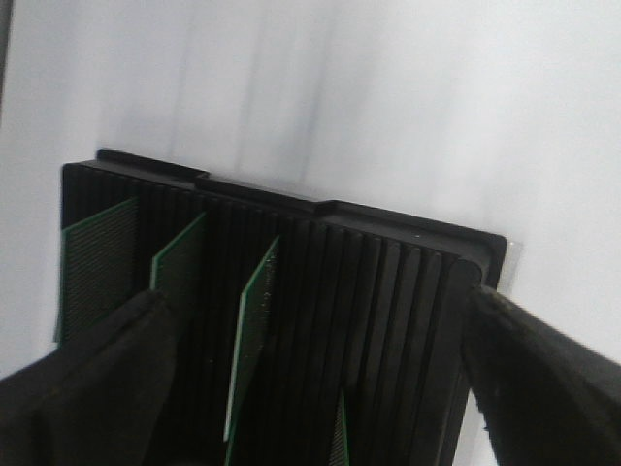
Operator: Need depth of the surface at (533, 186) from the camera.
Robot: About 0.229 m.
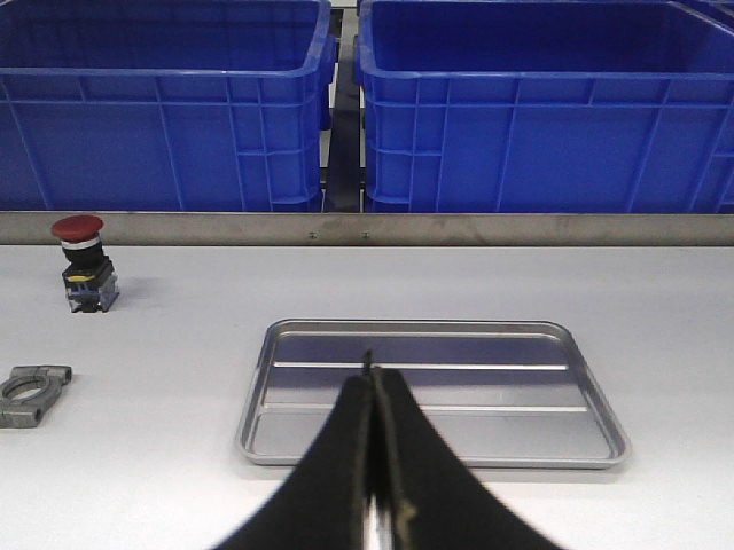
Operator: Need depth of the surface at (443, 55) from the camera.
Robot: About 0.748 m.
